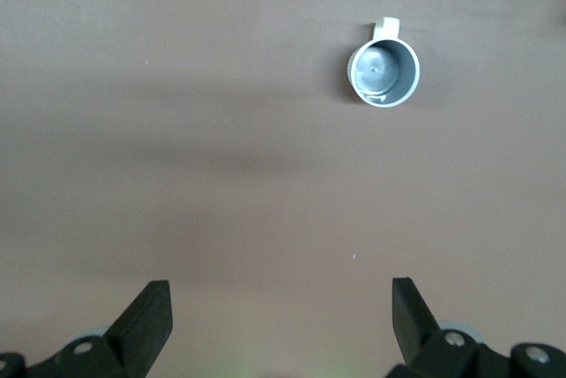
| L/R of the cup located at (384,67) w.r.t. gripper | right |
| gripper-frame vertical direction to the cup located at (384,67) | up |
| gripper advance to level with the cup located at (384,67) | 383 millimetres |
